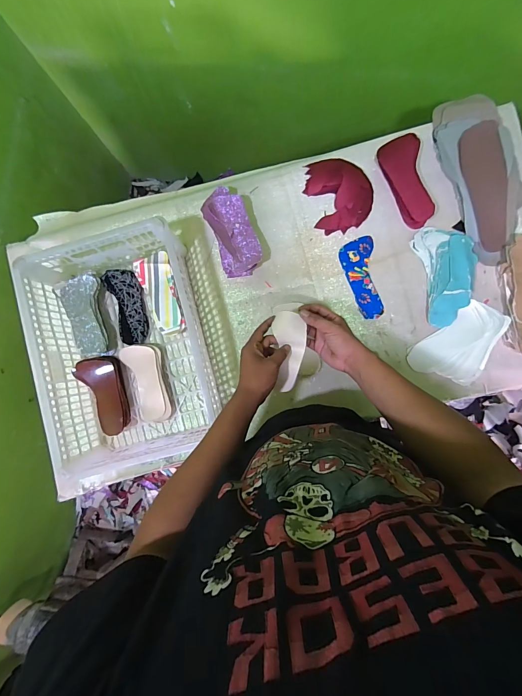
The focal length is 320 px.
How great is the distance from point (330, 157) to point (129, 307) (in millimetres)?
565

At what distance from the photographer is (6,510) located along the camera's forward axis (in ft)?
3.299

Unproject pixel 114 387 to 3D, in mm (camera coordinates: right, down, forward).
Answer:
(-318, 85, 689)

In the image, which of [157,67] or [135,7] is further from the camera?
[157,67]

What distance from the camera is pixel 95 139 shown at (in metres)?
1.176

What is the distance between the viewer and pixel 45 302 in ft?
2.217

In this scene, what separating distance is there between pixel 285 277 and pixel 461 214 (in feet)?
1.305

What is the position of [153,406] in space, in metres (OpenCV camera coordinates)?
(-0.234, 0.127, 0.695)

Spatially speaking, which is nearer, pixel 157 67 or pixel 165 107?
pixel 157 67

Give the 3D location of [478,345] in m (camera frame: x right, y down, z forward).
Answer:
(0.456, -0.005, 0.672)

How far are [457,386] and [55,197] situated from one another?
128.5cm

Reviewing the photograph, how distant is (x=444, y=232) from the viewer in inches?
26.65

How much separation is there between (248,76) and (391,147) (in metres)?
0.487

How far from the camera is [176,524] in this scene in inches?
15.65

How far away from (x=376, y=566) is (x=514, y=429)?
1.484 m

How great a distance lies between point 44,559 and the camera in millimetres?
1198

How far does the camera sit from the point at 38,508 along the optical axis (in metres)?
1.121

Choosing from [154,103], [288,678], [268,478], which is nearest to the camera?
[288,678]

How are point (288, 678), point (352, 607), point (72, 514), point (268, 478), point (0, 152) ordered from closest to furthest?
1. point (288, 678)
2. point (352, 607)
3. point (268, 478)
4. point (0, 152)
5. point (72, 514)

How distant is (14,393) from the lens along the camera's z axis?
991 millimetres

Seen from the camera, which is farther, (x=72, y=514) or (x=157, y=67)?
(x=72, y=514)

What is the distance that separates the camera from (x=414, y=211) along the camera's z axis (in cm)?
67.2

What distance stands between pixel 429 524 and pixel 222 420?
0.316 meters
